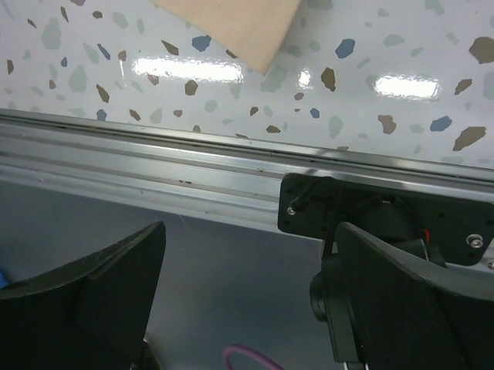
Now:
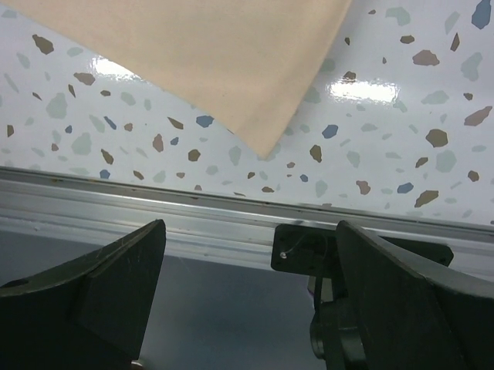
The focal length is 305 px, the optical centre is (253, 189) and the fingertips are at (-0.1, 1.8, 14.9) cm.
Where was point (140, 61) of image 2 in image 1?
out of view
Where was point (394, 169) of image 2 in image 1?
[427, 97]
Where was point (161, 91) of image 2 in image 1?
[154, 7]
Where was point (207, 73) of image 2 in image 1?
out of view
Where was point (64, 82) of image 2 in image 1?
[56, 3]
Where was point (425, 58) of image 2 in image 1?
out of view
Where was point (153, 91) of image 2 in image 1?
[146, 8]
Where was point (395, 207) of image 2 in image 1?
[428, 151]
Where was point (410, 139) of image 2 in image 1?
[448, 53]
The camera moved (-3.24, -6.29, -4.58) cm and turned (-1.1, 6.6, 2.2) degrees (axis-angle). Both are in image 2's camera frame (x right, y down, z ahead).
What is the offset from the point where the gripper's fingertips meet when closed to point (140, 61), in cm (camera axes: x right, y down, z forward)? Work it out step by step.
Match in image 1: out of view, so can't triangulate
Depth: about 27.4 cm
Right of the camera: about -10.3 cm
Down from the camera: about -11.7 cm
Offset = (right, down, depth) - fingertips = (-10.3, -11.7, 27.4) - (-0.1, 1.8, 14.9) = (-10.2, -13.5, 12.5) cm
Between the fingers? no
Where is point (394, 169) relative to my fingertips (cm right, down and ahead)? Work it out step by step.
Match in image 1: (427, 97)
Lens distortion: small
With the camera's turn undone = (427, 97) rotated by (1.1, -6.6, -2.2) degrees = (380, 90)
Parallax in y = 90 - 169 = -79 px
Pixels from centre = 90 - 189 = -99 px
Depth = (focal length * move down - pixels from centre * move ahead) / parallax = (305 * (-6.29) - (-99) * (-4.58)) / (-79) = (-1918.45 - 453.42) / (-79) = -2371.87 / (-79) = 30.0 cm
Right of the camera: about 14.1 cm
Down from the camera: about -2.0 cm
Offset = (right, down, depth) - fingertips = (14.1, -2.0, 30.0) - (-0.1, 1.8, 14.9) = (14.2, -3.8, 15.1) cm
Between the fingers? no
